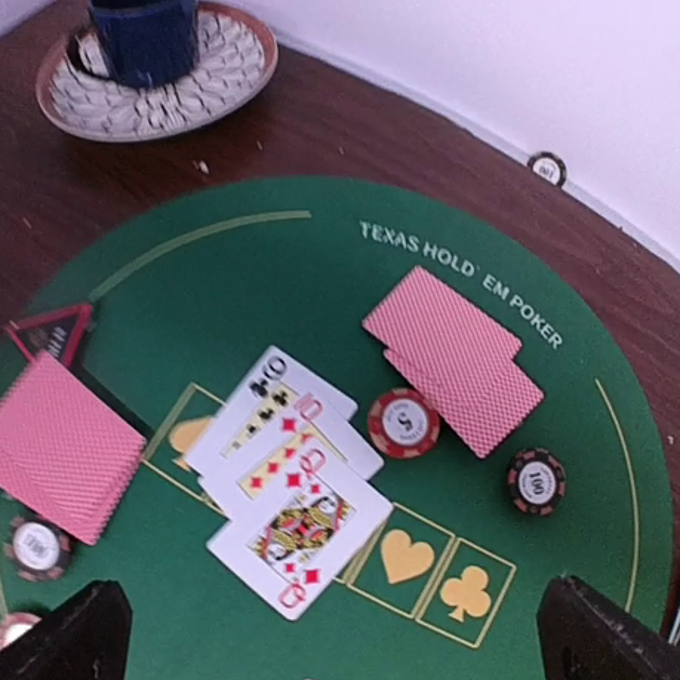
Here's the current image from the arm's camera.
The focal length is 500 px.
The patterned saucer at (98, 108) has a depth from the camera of 36 cm.
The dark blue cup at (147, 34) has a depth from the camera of 31 cm.
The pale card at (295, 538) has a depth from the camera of 26 cm.
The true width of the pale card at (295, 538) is 6 cm.
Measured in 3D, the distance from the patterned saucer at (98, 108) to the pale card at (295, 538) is 37 cm.
